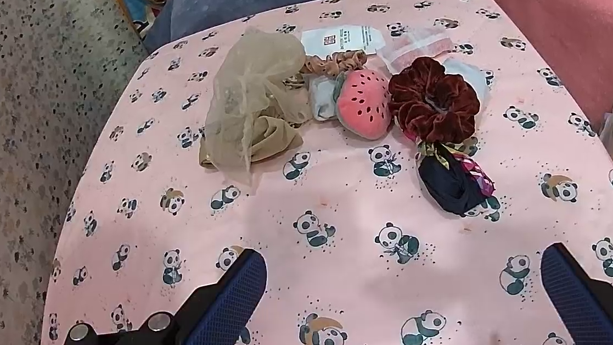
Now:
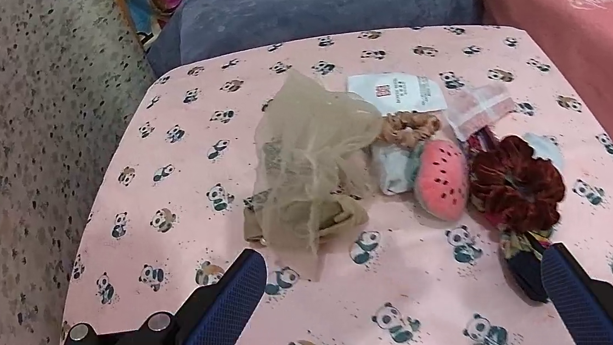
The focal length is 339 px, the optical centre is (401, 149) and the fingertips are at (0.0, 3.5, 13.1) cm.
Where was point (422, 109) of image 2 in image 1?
[357, 49]
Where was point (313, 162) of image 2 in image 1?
[244, 86]
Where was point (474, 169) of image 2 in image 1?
[390, 89]
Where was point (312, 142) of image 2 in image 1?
[247, 73]
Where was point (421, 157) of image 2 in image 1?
[343, 83]
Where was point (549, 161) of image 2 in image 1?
[458, 76]
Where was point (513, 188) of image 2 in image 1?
[421, 101]
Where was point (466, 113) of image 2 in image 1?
[398, 50]
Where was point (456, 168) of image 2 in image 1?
[374, 90]
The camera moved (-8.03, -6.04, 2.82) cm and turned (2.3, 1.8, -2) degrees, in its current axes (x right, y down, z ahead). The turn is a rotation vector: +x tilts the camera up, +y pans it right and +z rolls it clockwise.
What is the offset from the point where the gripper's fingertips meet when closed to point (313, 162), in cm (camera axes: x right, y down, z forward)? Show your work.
Same point in image 1: (244, 86)
Lens distortion: too large to triangulate
Depth by eye ≈ 24.2 cm
Right of the camera = (x − centre x) × depth ÷ focal length = (313 − 401) × 24.2 ÷ 339 = -6.3 cm
Down from the camera = (y − centre y) × depth ÷ focal length = (162 − 149) × 24.2 ÷ 339 = 0.9 cm
From the fingertips = (right, down, depth) − fingertips = (-6.3, 0.9, 24.2) − (0.0, 3.5, 13.1) = (-6.3, -2.6, 11.1) cm
Would the fingertips close on that exact spot? no
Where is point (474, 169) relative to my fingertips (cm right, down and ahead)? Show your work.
Same point in image 1: (390, 89)
Lens distortion: small
With the camera's turn undone = (390, 89) rotated by (-2.3, -1.8, 2) degrees = (381, 102)
Shift in x = 381 − 474 = -93 px
Pixels from centre = 381 − 401 = -20 px
Depth = (focal length × move right − pixels from centre × move ahead) ÷ shift = (339 × (-8.03) − (-20) × 2.82) ÷ (-93) = (-2722.17 − (-56.4)) ÷ (-93) = -2665.77 ÷ (-93) = 28.7 cm
Right of the camera = (x − centre x) × depth ÷ focal length = (474 − 401) × 28.7 ÷ 339 = 6.2 cm
Down from the camera = (y − centre y) × depth ÷ focal length = (169 − 149) × 28.7 ÷ 339 = 1.7 cm
From the fingertips = (right, down, depth) − fingertips = (6.2, 1.7, 28.7) − (0.0, 3.5, 13.1) = (6.2, -1.8, 15.6) cm
Would the fingertips close on that exact spot? no
